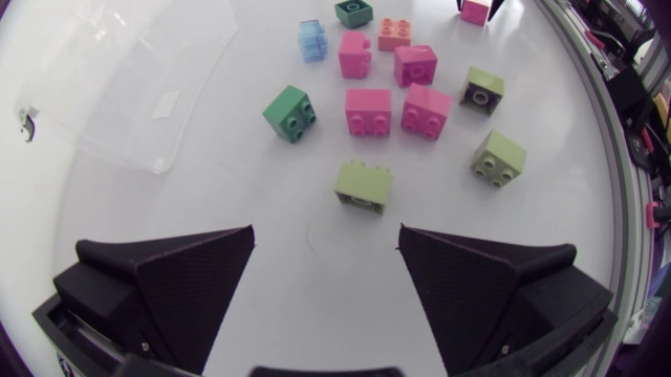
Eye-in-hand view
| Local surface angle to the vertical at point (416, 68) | 3° |
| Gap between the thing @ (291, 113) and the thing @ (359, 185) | 50 mm |
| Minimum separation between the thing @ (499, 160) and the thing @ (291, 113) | 120 mm |
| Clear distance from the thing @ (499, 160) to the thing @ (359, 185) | 63 mm |
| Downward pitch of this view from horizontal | 71° |
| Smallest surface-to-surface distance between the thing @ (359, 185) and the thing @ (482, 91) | 97 mm |
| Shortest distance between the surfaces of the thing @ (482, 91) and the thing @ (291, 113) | 120 mm |
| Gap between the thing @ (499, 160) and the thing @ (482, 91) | 36 mm |
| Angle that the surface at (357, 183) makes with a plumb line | 88° |
